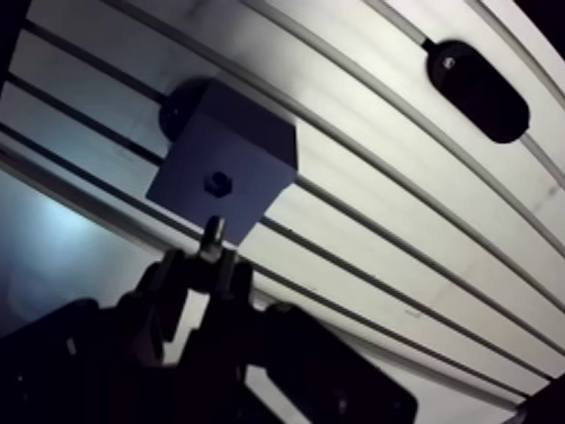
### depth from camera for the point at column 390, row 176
~36.0 cm

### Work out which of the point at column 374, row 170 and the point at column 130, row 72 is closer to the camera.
The point at column 130, row 72

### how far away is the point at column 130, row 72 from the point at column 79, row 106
~5.5 cm

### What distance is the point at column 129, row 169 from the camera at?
~35.1 cm

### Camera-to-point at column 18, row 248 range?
~38.6 cm

